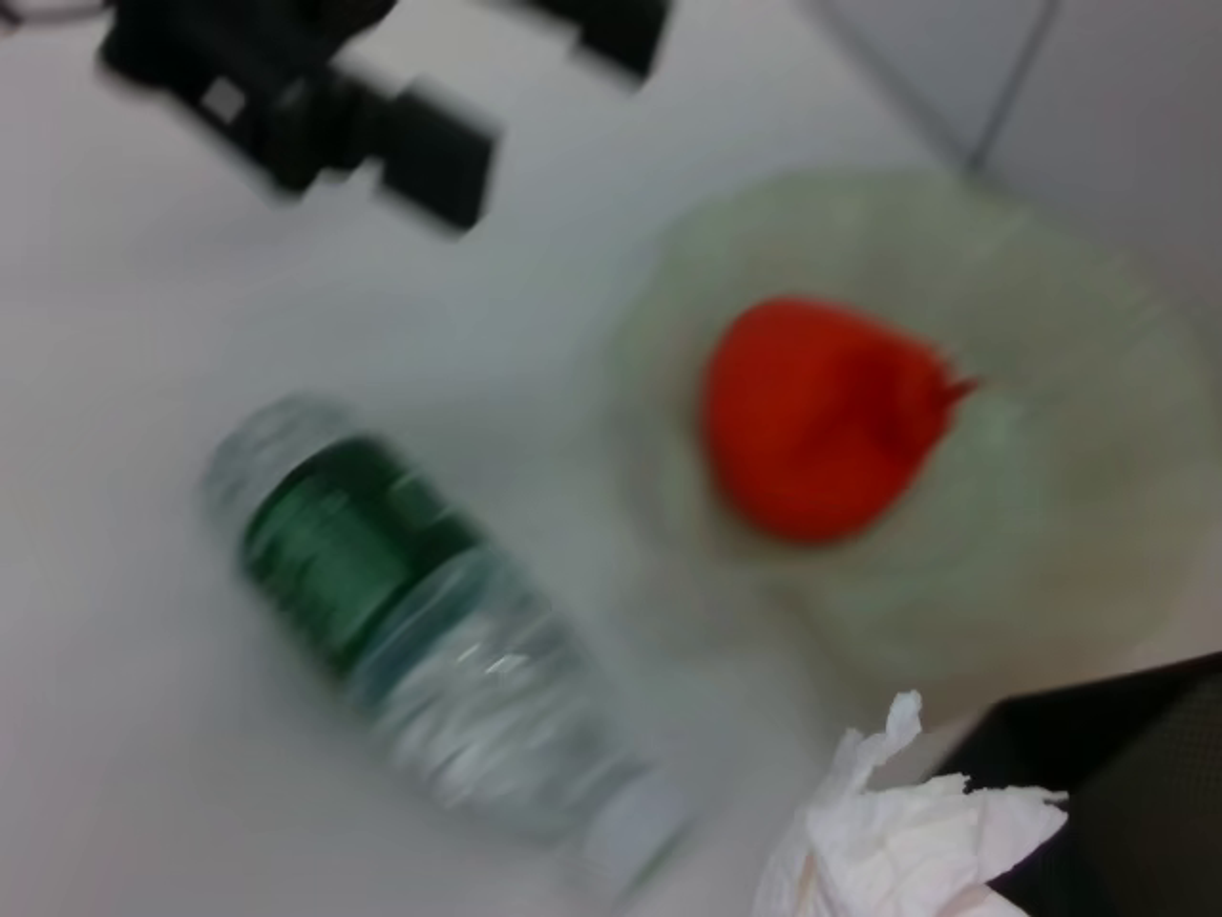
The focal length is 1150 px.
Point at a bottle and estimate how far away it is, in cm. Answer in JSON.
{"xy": [472, 679], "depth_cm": 31.9}
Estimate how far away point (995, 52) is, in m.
0.534
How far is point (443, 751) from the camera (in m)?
0.320
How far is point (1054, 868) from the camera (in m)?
0.255
